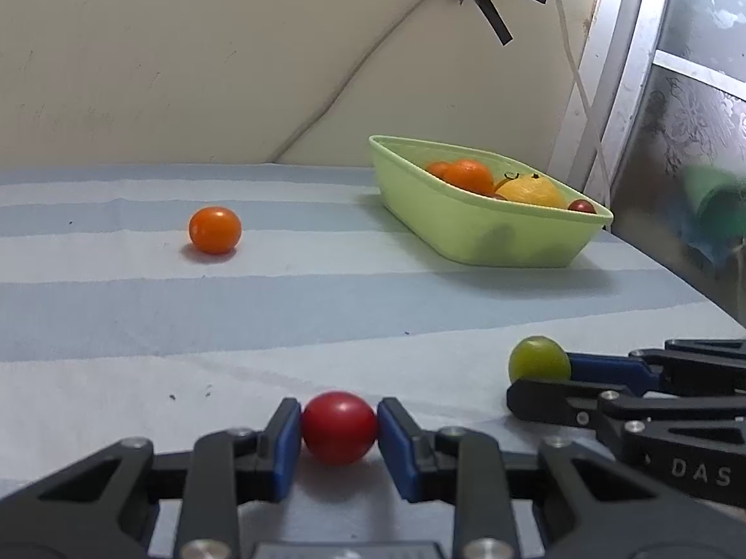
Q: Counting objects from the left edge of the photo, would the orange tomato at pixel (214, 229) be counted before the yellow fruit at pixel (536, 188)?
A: Yes
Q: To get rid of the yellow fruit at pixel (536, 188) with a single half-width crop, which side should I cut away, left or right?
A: Right
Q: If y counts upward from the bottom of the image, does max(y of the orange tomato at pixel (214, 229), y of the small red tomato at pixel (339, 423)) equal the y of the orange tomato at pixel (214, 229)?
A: Yes
